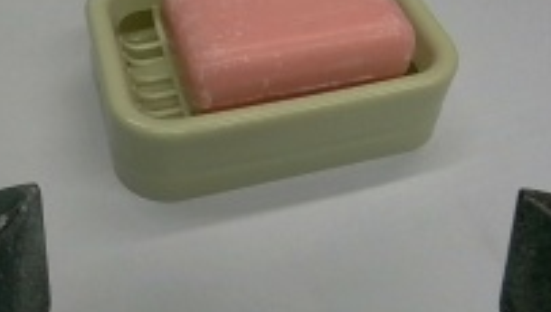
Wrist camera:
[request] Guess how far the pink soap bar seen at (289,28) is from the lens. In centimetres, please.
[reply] 19.1
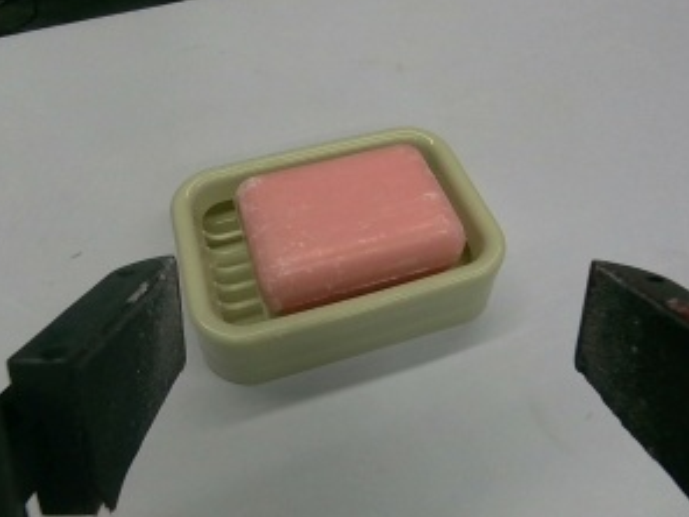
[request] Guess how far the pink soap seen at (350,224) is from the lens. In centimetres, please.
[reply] 18.2
